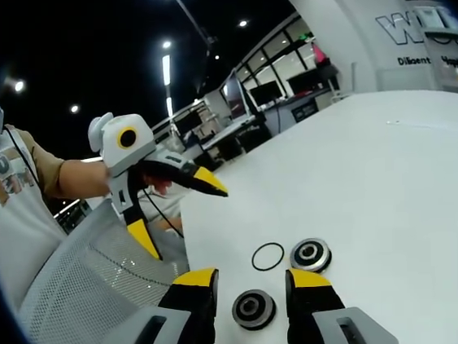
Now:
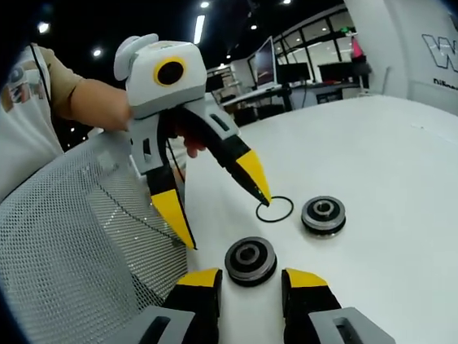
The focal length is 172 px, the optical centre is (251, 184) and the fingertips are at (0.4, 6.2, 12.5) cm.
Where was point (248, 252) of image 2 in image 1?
[249, 304]
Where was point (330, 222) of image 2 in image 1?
[317, 263]
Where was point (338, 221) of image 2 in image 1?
[325, 258]
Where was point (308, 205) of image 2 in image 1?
[295, 252]
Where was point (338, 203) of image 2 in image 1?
[320, 243]
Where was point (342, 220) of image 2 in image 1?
[328, 256]
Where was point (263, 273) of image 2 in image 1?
[265, 318]
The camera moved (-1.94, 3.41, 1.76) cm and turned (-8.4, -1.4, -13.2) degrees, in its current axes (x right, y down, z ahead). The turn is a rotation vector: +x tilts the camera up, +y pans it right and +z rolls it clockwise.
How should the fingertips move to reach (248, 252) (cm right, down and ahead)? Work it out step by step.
Match in image 1: (249, 304)
Lens distortion: too large to triangulate
Depth by eye ≈ 13.2 cm
Right of the camera ≈ -0.3 cm
Down from the camera ≈ 5.5 cm
From the fingertips = (right, down, depth) - fingertips = (-0.3, 5.5, 13.2) - (0.4, 6.2, 12.5) = (-0.7, -0.7, 0.7) cm
Between the fingers? maybe
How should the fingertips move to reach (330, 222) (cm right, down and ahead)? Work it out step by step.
Match in image 1: (317, 263)
Lens distortion: too large to triangulate
Depth by eye ≈ 13.4 cm
Right of the camera ≈ 6.8 cm
Down from the camera ≈ 3.3 cm
From the fingertips = (right, down, depth) - fingertips = (6.8, 3.3, 13.4) - (0.4, 6.2, 12.5) = (6.4, -2.9, 0.9) cm
Between the fingers? no
